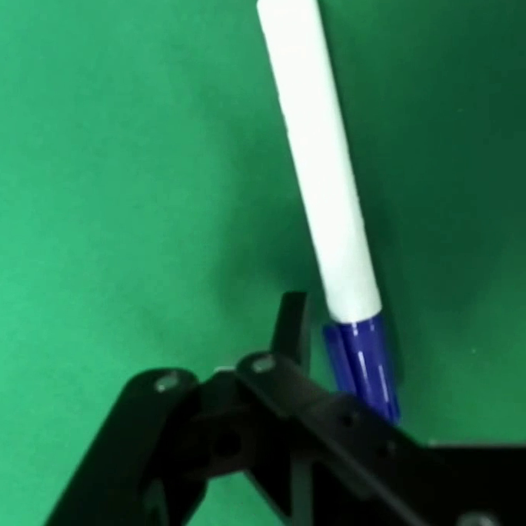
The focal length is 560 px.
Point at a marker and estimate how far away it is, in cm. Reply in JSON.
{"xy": [288, 0], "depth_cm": 14.3}
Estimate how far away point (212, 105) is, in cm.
15.6
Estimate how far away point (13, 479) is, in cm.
18.6
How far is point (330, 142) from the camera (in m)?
0.154
